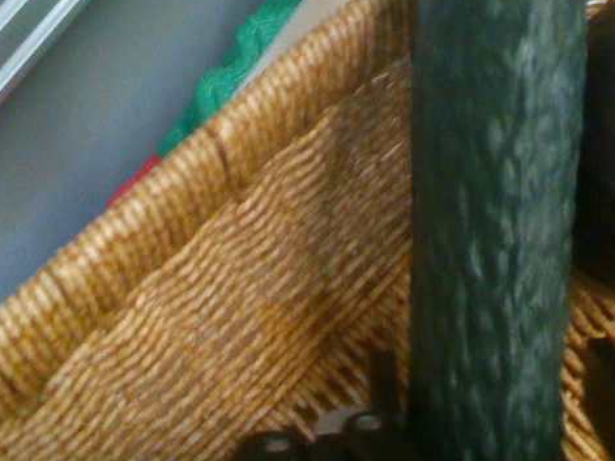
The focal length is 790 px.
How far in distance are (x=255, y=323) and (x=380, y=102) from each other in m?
0.071

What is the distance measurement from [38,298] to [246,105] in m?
0.064

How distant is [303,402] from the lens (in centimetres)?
22.7

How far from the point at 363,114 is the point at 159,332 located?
0.262 feet

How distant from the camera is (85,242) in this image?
17.5 cm

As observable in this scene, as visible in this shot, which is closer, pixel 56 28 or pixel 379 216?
pixel 379 216

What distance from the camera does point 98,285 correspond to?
0.181 metres

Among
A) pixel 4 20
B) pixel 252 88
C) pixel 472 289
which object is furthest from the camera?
pixel 4 20

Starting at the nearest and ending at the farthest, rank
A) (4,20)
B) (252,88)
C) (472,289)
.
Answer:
(472,289) < (252,88) < (4,20)

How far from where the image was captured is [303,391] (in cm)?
22.8

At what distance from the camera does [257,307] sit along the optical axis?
0.221m

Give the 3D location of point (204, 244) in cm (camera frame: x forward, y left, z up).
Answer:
(20.3, 2.6, -0.4)

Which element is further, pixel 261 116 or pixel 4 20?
pixel 4 20

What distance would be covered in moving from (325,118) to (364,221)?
3.6 centimetres

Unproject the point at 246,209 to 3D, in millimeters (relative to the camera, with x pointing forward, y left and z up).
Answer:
(207, 16, 5)

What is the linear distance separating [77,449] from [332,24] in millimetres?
123

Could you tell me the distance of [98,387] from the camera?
0.197 m

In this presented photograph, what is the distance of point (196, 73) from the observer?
0.613m

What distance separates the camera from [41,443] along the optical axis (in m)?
0.192

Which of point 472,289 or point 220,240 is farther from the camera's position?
point 220,240

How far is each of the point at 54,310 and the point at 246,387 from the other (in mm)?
67

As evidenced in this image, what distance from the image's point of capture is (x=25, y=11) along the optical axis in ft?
1.333

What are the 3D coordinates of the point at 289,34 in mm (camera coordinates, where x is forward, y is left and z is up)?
(299, 7, 73)
